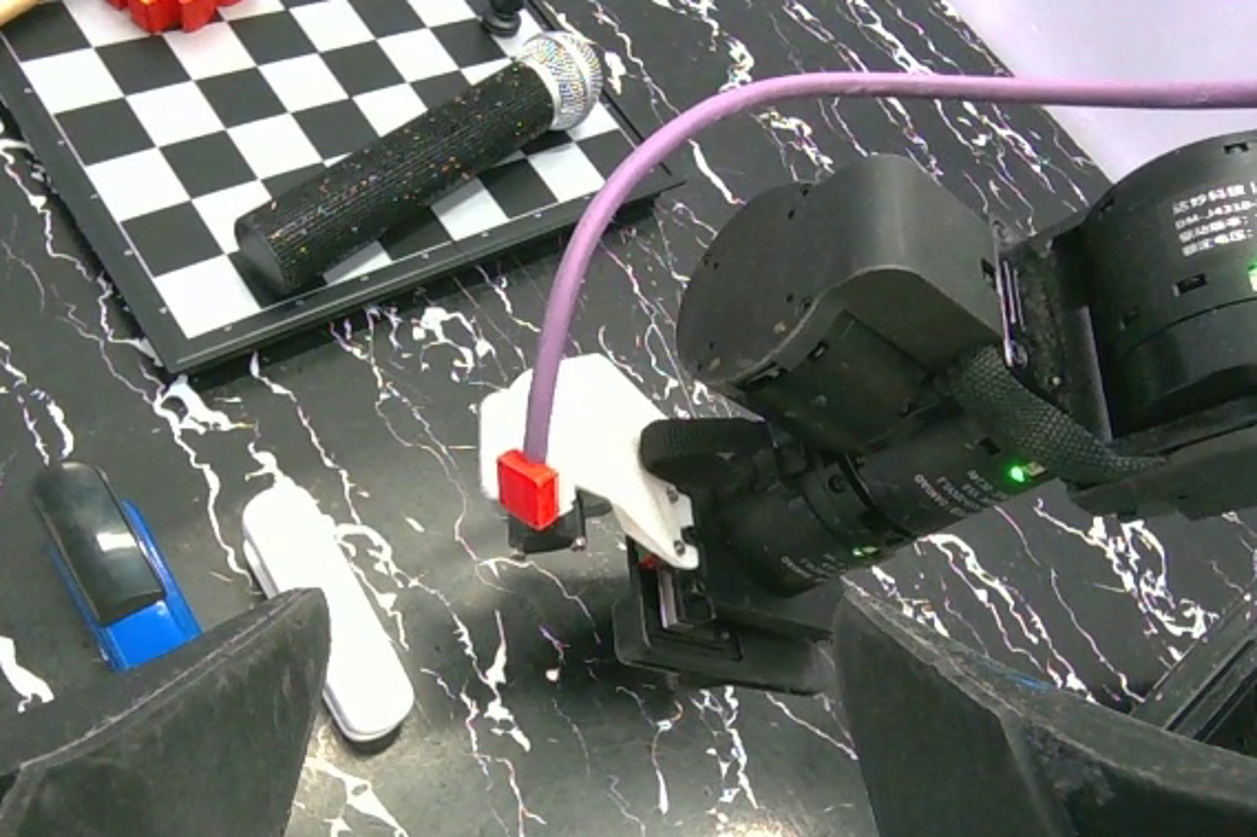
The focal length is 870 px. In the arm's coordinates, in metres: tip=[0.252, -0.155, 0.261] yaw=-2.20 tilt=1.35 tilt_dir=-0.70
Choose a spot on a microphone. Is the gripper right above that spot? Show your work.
Microphone: pixel (334, 213)
Where the gripper would land: (410, 801)
Gap right in the image ~ -0.068 m
Gap up in the image ~ 0.253 m
Image right, in the arm's axes = (cos(yaw), sin(yaw)) = (cos(-2.20), sin(-2.20)) = (-0.589, -0.808)
Image up, in the arm's axes = (-sin(yaw), cos(yaw)) = (0.808, -0.589)
Move = gap right * image right + gap up * image up = -0.068 * (-0.589, -0.808) + 0.253 * (0.808, -0.589) = (0.244, -0.094) m
Goal = tip + move = (0.252, -0.155) + (0.244, -0.094) = (0.496, -0.249) m
Length of the move = sqrt(0.244**2 + (-0.094)**2) = 0.261 m
Lined up (within 0.02 m)? 0.261 >= 0.02, so no
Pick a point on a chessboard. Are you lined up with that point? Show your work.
Chessboard: pixel (162, 135)
Where the gripper would land: (410, 801)
Gap right in the image ~ -0.158 m
Gap up in the image ~ 0.308 m
Image right, in the arm's axes = (cos(yaw), sin(yaw)) = (cos(-2.20), sin(-2.20)) = (-0.589, -0.808)
Image up, in the arm's axes = (-sin(yaw), cos(yaw)) = (0.808, -0.589)
Move = gap right * image right + gap up * image up = -0.158 * (-0.589, -0.808) + 0.308 * (0.808, -0.589) = (0.342, -0.054) m
Goal = tip + move = (0.252, -0.155) + (0.342, -0.054) = (0.594, -0.209) m
Length of the move = sqrt(0.342**2 + (-0.054)**2) = 0.346 m
Lined up (within 0.02 m)? 0.346 >= 0.02, so no
